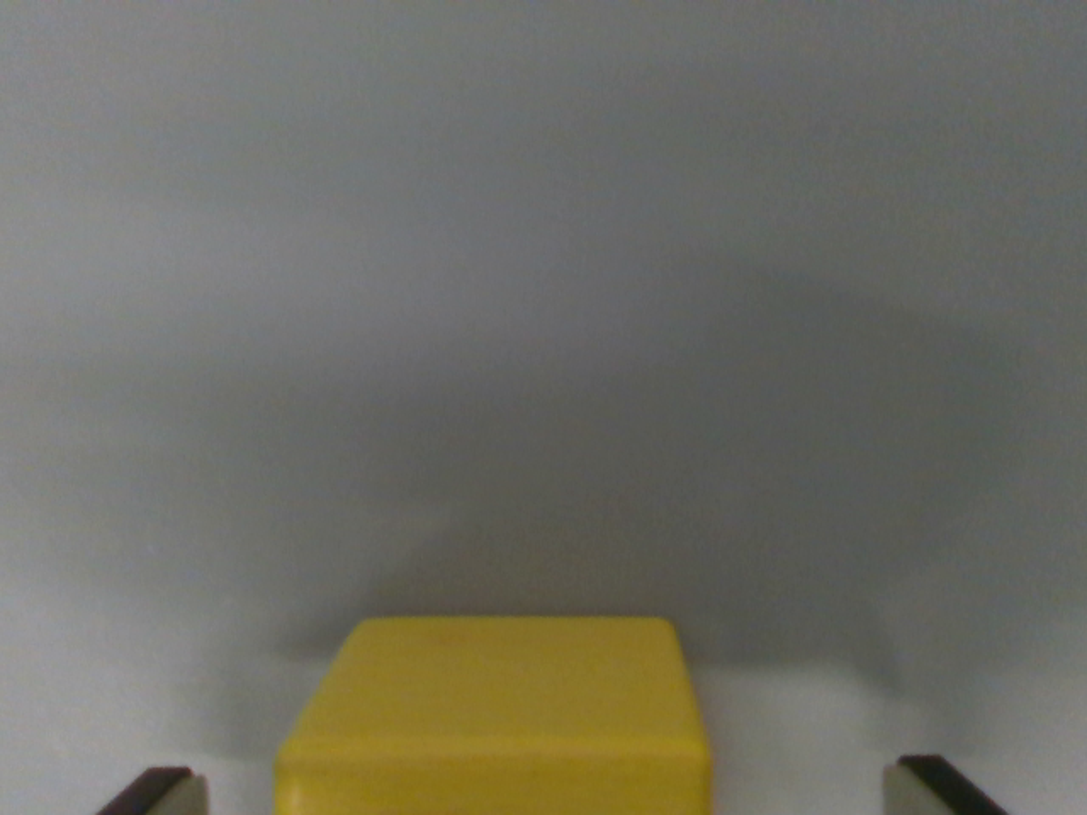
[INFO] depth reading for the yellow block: 11.5 cm
